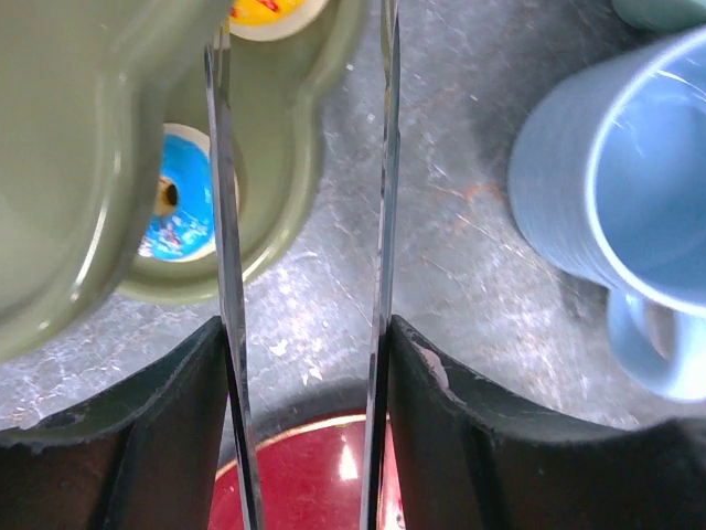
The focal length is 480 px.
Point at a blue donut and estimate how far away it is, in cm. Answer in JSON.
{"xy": [179, 234], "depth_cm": 23.4}
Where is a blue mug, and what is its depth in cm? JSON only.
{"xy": [640, 165], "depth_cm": 22.2}
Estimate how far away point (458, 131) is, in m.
0.234
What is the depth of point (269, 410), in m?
0.281
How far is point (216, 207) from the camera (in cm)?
23.6
